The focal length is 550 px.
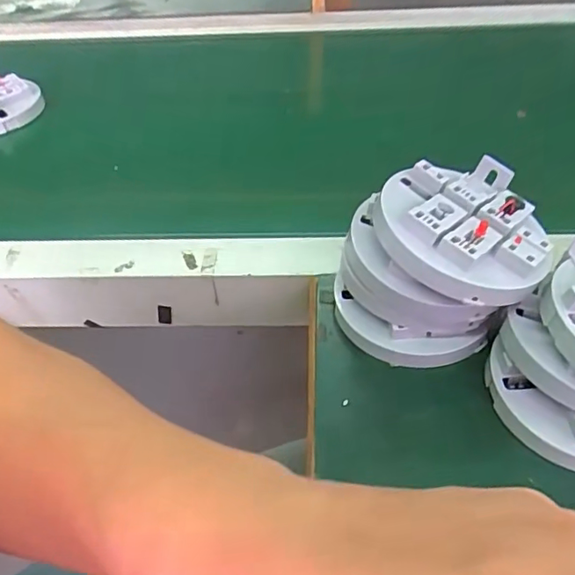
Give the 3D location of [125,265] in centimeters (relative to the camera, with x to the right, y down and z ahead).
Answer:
(-12.0, -1.7, 41.0)

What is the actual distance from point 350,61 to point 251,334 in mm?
540

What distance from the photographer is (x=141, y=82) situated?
0.843m

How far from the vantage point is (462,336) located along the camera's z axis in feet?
1.104

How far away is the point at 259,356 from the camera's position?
462 mm

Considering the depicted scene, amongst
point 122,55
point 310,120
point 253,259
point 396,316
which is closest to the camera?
point 396,316

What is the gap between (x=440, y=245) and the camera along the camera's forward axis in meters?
0.301

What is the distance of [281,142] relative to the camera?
1019 mm

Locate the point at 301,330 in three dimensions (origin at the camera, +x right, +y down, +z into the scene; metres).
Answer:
(0.011, 0.034, 0.444)

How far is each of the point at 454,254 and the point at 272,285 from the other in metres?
0.151

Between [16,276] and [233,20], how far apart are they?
0.494 metres

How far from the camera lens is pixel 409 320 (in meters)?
0.329

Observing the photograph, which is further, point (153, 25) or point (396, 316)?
point (153, 25)

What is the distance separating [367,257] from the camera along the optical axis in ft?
1.090

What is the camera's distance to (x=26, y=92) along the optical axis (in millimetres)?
571

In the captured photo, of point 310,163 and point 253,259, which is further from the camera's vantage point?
point 310,163

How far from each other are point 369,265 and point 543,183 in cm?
91.5

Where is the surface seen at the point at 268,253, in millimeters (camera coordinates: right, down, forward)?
(-14, -25, 402)

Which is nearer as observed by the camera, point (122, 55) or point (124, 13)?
point (124, 13)

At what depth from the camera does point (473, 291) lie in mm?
298

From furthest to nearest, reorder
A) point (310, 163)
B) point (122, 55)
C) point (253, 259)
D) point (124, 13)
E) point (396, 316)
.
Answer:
point (310, 163), point (122, 55), point (124, 13), point (253, 259), point (396, 316)

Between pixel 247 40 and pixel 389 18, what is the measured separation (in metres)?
0.205

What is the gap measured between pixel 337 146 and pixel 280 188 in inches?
11.50
